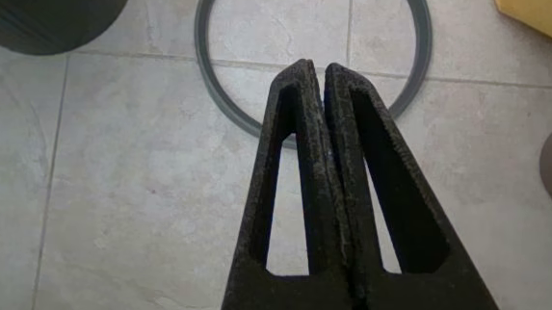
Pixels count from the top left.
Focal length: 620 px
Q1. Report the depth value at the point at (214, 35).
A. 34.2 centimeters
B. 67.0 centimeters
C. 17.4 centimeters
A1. B. 67.0 centimeters

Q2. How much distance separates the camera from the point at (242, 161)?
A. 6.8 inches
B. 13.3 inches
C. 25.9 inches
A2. C. 25.9 inches

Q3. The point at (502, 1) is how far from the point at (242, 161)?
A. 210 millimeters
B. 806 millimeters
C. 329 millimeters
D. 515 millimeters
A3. C. 329 millimeters

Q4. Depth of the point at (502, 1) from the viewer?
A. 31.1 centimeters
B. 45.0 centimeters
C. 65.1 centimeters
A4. C. 65.1 centimeters

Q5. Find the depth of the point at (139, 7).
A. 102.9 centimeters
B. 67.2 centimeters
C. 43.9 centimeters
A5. B. 67.2 centimeters

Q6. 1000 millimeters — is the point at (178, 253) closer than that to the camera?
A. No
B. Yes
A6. B. Yes

